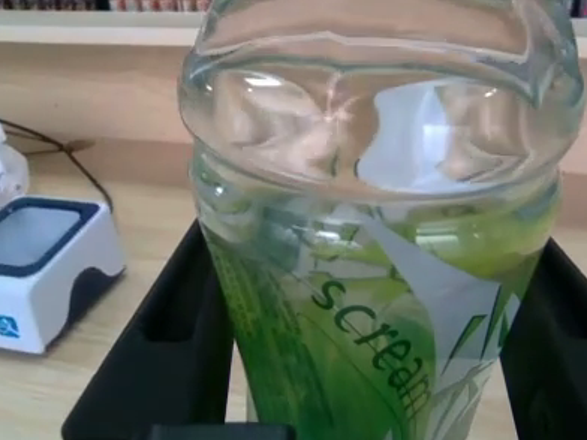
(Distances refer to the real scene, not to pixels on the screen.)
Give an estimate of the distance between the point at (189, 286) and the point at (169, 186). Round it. 0.53 meters.
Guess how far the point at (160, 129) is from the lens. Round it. 0.74 meters.
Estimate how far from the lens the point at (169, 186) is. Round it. 0.61 meters.
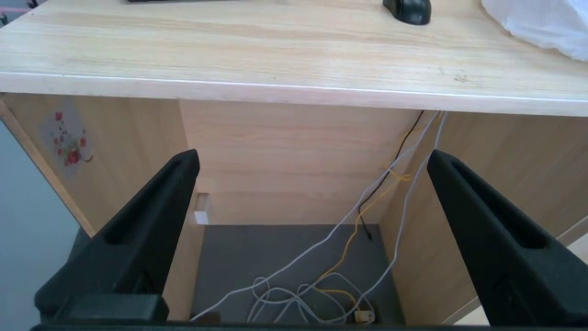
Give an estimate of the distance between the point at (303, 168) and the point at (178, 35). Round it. 0.76 meters.
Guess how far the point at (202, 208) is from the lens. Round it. 1.07 meters.
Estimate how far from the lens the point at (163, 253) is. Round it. 0.10 meters.
